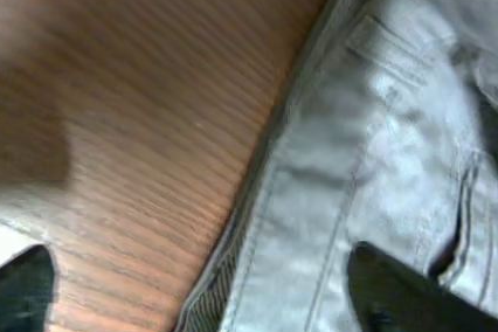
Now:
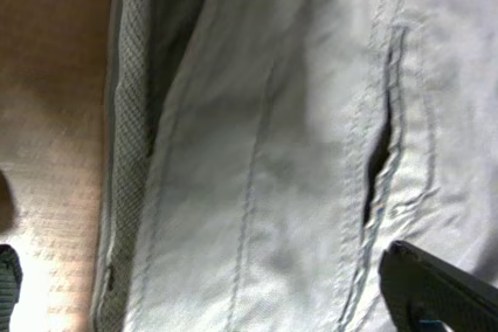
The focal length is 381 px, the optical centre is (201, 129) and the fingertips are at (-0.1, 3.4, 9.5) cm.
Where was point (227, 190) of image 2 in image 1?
[311, 244]
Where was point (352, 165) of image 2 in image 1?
[419, 260]
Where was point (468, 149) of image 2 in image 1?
out of view
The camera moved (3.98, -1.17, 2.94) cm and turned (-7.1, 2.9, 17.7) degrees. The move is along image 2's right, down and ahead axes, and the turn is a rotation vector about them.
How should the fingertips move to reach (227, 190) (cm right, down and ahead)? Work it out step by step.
Match in image 1: (311, 244)
Lens distortion: small
Without the rotation = (311, 244) rotated by (7.1, -2.9, -17.7) degrees = (310, 159)
Shift in x = 310 - 227 = 83 px
Pixels from centre = 310 - 201 = 109 px
Depth = (focal length · move right - pixels from centre · move ahead) / shift = (381 · 3.98 - 109 · 2.94) / 83 = (1516.38 - 320.46) / 83 = 1195.92 / 83 = 14.4 cm
Right of the camera = (x - centre x) · depth / focal length = (227 - 201) · 14.4 / 381 = 1.0 cm
Down from the camera = (y - centre y) · depth / focal length = (190 - 129) · 14.4 / 381 = 2.3 cm
Offset = (right, down, depth) - fingertips = (1.0, 2.3, 14.4) - (-0.1, 3.4, 9.5) = (1.1, -1.1, 4.9) cm
Between the fingers? no
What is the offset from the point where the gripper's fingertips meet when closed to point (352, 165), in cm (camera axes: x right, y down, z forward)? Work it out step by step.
Match in image 1: (419, 260)
Lens distortion: small
Without the rotation = (419, 260) rotated by (7.1, -2.9, -17.7) degrees = (410, 142)
Shift in x = 410 - 352 = 58 px
Pixels from centre = 410 - 201 = 209 px
Depth = (focal length · move right - pixels from centre · move ahead) / shift = (381 · 3.98 - 209 · 2.94) / 58 = (1516.38 - 614.46) / 58 = 901.92 / 58 = 15.6 cm
Right of the camera = (x - centre x) · depth / focal length = (352 - 201) · 15.6 / 381 = 6.2 cm
Down from the camera = (y - centre y) · depth / focal length = (165 - 129) · 15.6 / 381 = 1.5 cm
Offset = (right, down, depth) - fingertips = (6.2, 1.5, 15.6) - (-0.1, 3.4, 9.5) = (6.3, -1.9, 6.1) cm
Between the fingers? no
